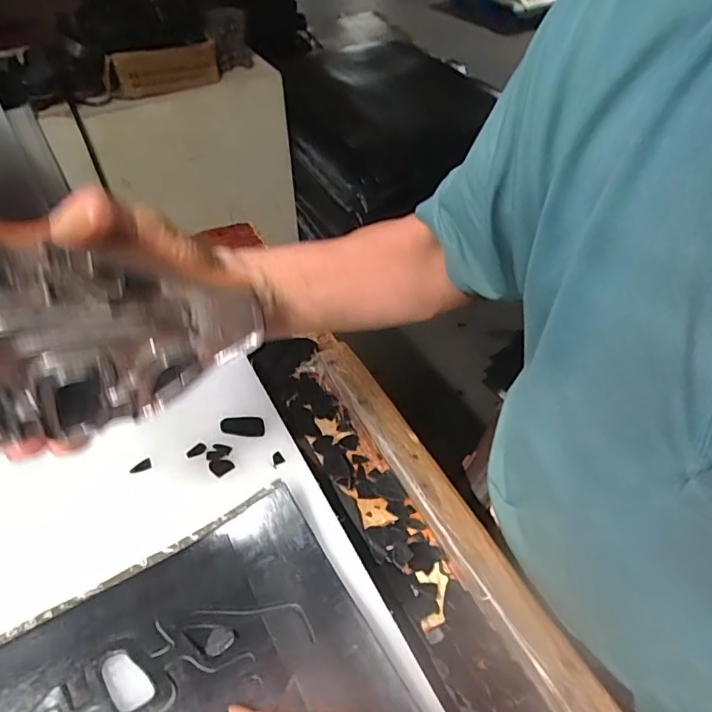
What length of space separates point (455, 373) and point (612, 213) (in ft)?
4.728

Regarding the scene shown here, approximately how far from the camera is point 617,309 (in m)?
0.243

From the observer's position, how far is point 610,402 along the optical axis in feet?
0.825

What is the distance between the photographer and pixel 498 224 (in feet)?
1.128

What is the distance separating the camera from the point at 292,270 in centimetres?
36.5

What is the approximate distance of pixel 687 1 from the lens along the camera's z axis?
213mm

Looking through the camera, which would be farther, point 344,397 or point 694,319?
point 344,397

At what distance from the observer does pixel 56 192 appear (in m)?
1.454

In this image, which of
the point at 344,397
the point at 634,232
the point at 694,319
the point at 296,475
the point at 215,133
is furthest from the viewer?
the point at 215,133

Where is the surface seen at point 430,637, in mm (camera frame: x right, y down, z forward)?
(53, 200, 371)

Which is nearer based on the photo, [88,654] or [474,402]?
[88,654]

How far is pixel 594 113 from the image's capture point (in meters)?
0.249

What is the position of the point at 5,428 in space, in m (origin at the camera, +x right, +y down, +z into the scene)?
(-0.192, 0.040, 0.285)

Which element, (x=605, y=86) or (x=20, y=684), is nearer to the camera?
(x=605, y=86)

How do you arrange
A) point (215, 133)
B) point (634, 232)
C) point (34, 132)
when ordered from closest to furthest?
point (634, 232), point (34, 132), point (215, 133)

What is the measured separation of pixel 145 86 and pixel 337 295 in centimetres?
136.8

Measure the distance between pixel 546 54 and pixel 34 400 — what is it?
326mm

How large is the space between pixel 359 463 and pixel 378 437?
30mm

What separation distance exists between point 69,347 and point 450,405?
1484 millimetres

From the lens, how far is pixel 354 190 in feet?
4.747

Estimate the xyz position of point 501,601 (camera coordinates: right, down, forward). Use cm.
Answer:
(10.2, 17.2, 36.7)

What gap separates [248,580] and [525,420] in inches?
8.70

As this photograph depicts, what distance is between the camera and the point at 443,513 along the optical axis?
1.366ft
